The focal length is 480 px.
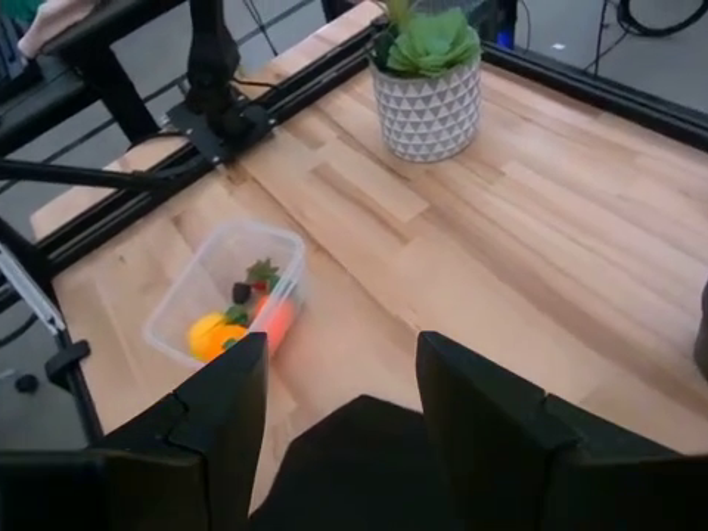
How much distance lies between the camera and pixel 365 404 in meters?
0.461

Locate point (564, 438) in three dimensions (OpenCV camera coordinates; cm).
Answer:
(2.7, 2.2, 6.4)

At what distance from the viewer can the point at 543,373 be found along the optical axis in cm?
46.0

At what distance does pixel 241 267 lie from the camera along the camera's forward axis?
572 mm

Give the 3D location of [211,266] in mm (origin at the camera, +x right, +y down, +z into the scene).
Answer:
(-167, 1, 541)

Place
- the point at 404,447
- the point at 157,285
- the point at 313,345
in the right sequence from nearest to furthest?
1. the point at 404,447
2. the point at 313,345
3. the point at 157,285

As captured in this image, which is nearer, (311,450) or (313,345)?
(311,450)

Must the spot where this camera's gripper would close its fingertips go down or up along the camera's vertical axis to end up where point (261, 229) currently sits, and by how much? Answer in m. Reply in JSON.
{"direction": "up", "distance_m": 0.060}

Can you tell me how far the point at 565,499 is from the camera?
6.1 centimetres

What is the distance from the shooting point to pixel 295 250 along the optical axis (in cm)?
50.7

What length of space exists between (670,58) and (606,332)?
6.628ft

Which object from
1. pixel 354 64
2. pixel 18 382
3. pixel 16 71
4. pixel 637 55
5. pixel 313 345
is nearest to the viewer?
pixel 313 345

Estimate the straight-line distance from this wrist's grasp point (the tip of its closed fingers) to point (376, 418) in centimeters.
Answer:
36.3

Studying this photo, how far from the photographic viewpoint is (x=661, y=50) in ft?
6.688

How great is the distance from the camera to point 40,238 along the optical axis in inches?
28.66

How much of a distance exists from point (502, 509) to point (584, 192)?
570mm

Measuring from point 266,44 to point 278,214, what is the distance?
246.3 centimetres

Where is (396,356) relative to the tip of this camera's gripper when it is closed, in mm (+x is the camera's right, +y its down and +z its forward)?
(43, 75, 389)

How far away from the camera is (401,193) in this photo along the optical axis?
632 mm

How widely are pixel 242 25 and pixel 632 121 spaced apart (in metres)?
2.908

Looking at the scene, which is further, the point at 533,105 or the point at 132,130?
the point at 132,130

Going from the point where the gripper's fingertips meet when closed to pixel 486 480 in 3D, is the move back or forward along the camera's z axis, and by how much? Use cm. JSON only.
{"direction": "back", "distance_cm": 3.0}

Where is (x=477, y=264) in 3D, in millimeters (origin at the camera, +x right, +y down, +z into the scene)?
(135, -1, 546)

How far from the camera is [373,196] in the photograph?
2.096 feet

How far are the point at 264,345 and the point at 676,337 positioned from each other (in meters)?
0.478

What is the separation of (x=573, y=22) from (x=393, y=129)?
2109 millimetres
